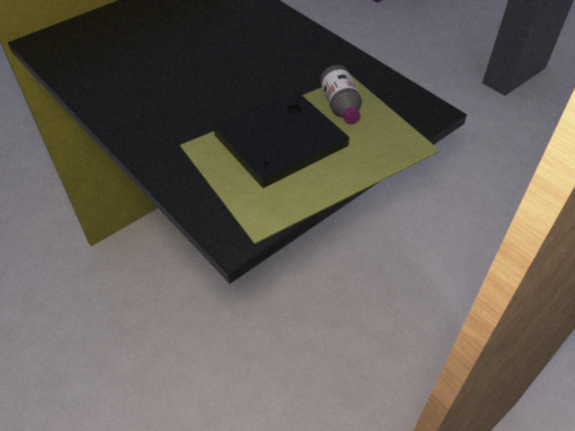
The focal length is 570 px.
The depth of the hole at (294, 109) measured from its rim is 7 mm.
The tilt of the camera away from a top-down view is 40 degrees.
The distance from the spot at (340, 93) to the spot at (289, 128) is 111 mm.
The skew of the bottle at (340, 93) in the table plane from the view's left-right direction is 77 degrees.
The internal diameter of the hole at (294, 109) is 28 mm.
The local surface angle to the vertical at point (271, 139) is 90 degrees.
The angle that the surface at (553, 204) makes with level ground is 90 degrees.
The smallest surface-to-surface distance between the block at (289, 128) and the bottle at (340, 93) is 17 mm.
